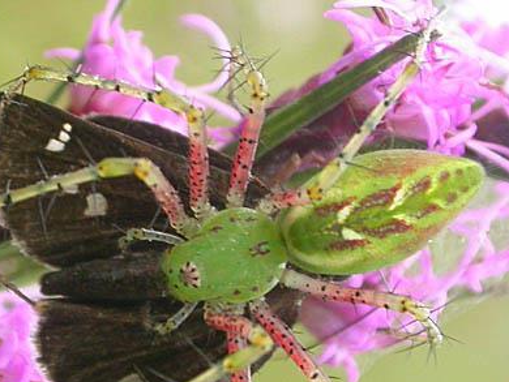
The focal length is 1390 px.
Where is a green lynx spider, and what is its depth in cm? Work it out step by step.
Location: (264, 248)
Endpoints: (13, 287), (471, 162)
Size in pixels = √((471 - 13)² + (287 - 162)²) = 475 px
Actual size ≈ 2.9 cm
Depth = focal length × actual size / size in pixels = 1390 × 2.9 / 475 = 8.5 cm
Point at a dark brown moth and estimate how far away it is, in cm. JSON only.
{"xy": [106, 288], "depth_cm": 8.5}
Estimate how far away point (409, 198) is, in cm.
8.0
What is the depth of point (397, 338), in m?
0.091
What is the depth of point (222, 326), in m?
0.086
